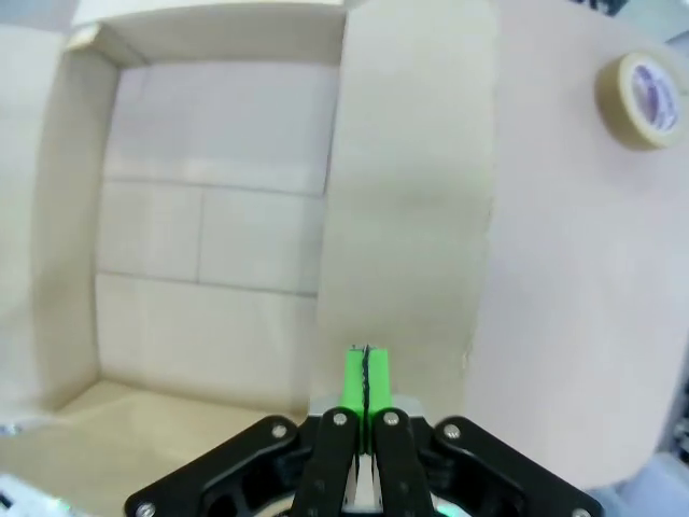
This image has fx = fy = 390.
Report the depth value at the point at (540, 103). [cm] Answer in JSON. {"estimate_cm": 34.1}
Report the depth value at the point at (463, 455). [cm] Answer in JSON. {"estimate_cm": 8.7}
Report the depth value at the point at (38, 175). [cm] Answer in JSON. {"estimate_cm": 24.9}
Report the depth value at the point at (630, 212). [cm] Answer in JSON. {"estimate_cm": 35.2}
